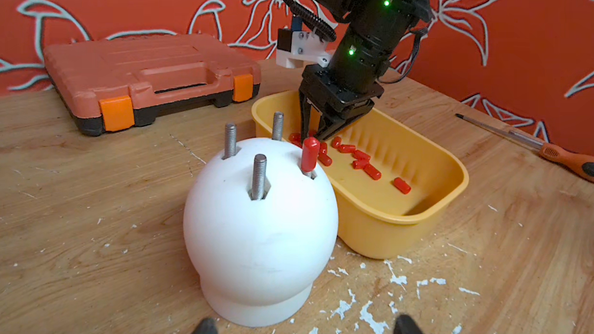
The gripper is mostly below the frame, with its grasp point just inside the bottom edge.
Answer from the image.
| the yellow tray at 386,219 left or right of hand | right |
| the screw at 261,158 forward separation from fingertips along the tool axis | 4.2 inches |
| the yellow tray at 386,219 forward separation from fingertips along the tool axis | 6.0 inches |
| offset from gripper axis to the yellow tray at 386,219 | 2.7 inches to the right, 3.2 inches down |
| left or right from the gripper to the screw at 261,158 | left |
